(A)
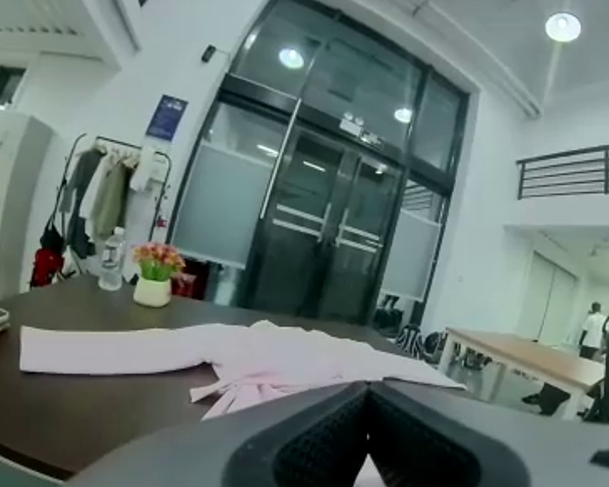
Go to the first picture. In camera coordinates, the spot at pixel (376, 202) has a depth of 10.6 ft.
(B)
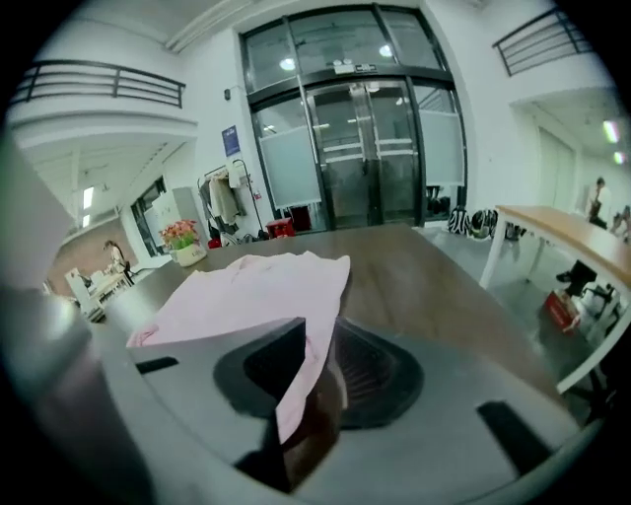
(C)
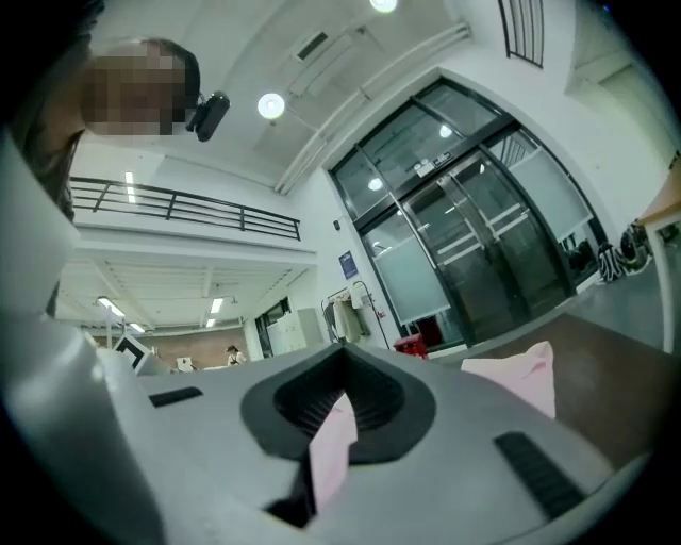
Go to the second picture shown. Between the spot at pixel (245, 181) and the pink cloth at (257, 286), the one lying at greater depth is the spot at pixel (245, 181).
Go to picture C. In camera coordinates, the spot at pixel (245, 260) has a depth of 7.5 ft.
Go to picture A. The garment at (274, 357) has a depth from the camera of 1.9 ft.
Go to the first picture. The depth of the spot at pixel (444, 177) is 11.1 ft.
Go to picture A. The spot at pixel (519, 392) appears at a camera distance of 6.6 ft.
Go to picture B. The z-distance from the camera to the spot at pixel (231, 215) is 6.5 ft.
